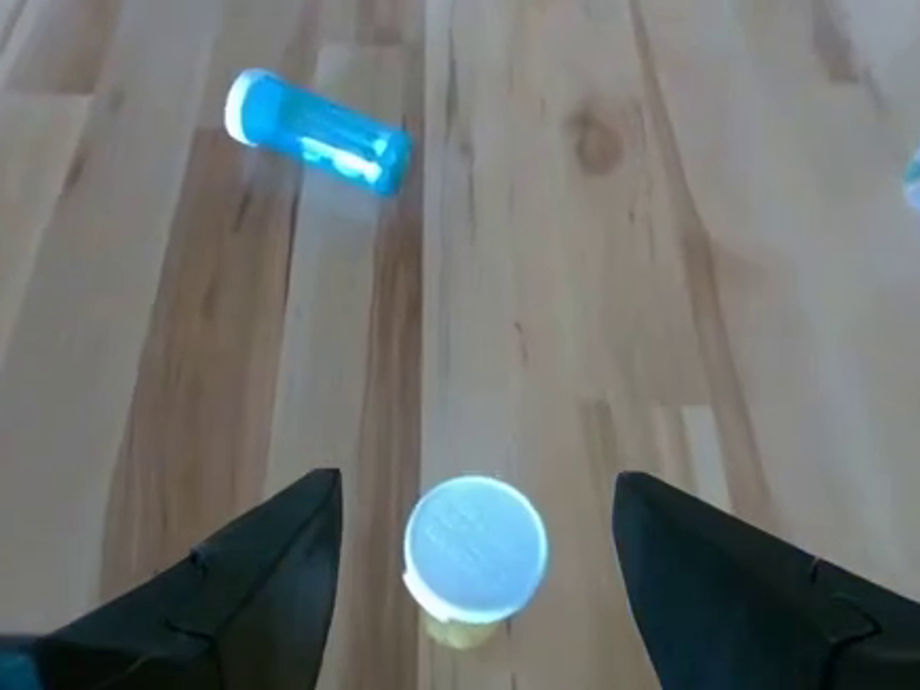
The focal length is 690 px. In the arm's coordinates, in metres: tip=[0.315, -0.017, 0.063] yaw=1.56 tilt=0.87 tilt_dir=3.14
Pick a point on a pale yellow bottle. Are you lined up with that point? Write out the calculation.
Pale yellow bottle: pixel (477, 547)
Spot straight below the gripper: (485, 534)
Offset right in the image ≈ -0.002 m
Offset up in the image ≈ -0.002 m
Image right, in the arm's axes = (cos(yaw), sin(yaw)) = (cos(1.56), sin(1.56)) = (0.011, 1.000)
Image up, in the arm's axes = (-sin(yaw), cos(yaw)) = (-1.000, 0.011)
Move = offset right × image right + offset up × image up = -0.002 × (0.011, 1.000) + (-0.002) × (-1.000, 0.011) = (0.002, -0.002) m
New position = tip + move = (0.315, -0.017) + (0.002, -0.002) = (0.317, -0.019) m
Distance to move = √(0.002² + (-0.002)²) = 0.003 m
Lined up (within 0.02 m)? 0.003 < 0.02, so yes
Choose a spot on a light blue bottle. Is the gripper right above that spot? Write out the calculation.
Light blue bottle: pixel (281, 117)
Spot straight below the gripper: (485, 534)
Offset right in the image ≈ -0.063 m
Offset up in the image ≈ 0.163 m
Image right, in the arm's axes = (cos(yaw), sin(yaw)) = (cos(1.56), sin(1.56)) = (0.011, 1.000)
Image up, in the arm's axes = (-sin(yaw), cos(yaw)) = (-1.000, 0.011)
Move = offset right × image right + offset up × image up = -0.063 × (0.011, 1.000) + 0.163 × (-1.000, 0.011) = (-0.164, -0.061) m
New position = tip + move = (0.315, -0.017) + (-0.164, -0.061) = (0.151, -0.078) m
Distance to move = √((-0.164)² + (-0.061)²) = 0.175 m
Lined up (within 0.02 m)? 0.175 ≥ 0.02, so no
